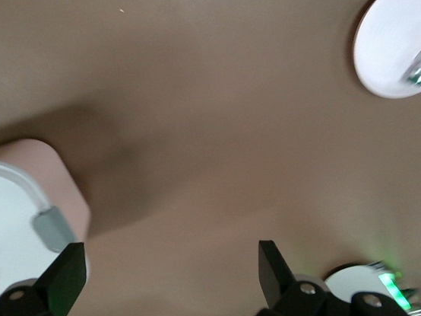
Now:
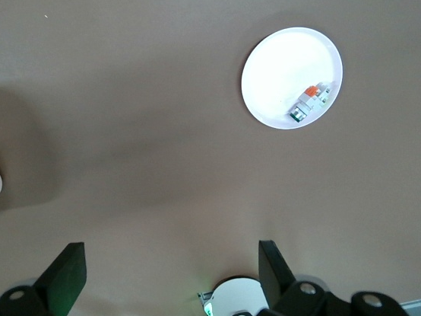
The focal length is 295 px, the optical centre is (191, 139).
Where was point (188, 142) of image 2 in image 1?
[290, 129]
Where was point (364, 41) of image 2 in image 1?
out of view
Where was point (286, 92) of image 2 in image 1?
[402, 53]
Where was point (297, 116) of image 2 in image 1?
[420, 78]
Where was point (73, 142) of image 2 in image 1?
[162, 151]
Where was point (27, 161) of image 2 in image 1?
[112, 181]
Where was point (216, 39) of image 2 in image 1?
[321, 3]
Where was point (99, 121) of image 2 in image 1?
[190, 122]
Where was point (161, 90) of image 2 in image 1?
[259, 76]
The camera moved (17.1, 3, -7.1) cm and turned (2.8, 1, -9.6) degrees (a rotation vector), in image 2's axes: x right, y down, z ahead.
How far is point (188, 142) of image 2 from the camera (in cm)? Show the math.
Match in image 1: (290, 129)
Lens distortion: small
Corrected for the turn = (290, 129) rotated by (-2.8, -1, 9.6) degrees = (283, 160)
Shift in x = 283 − 188 = 95 px
Pixels from centre = 283 − 191 = 92 px
Depth = (focal length × move right − pixels from centre × move ahead) / shift = (295 × 17.1 − 92 × (-7.1)) / 95 = (5044.5 − (-653.2)) / 95 = 5697.7 / 95 = 60.0 cm
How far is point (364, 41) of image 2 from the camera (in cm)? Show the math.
Match in image 1: out of view, so can't triangulate
Estimated depth ≈ 52.7 cm
